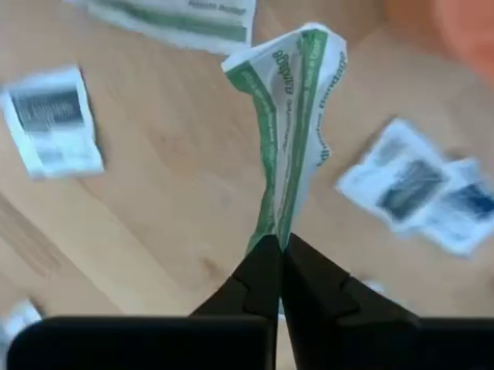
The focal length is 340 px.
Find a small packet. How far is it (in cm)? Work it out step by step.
Position in the image: (469, 212)
Edges: (435, 242), (489, 181)
Span in pixels = √((489 − 435)² + (242 − 181)²) = 81 px
True span ≈ 4.4 cm
Depth = focal length × true span / span in pixels = 340 × 4.4 / 81 = 18.5 cm
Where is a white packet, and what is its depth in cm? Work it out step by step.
Position in the image: (42, 102)
Edges: (36, 74), (60, 176)
Span in pixels = √((60 − 36)² + (176 − 74)²) = 105 px
True span ≈ 5.7 cm
Depth = focal length × true span / span in pixels = 340 × 5.7 / 105 = 18.5 cm
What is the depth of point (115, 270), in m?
0.219
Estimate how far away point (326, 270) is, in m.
0.076
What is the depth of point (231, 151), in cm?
18.7
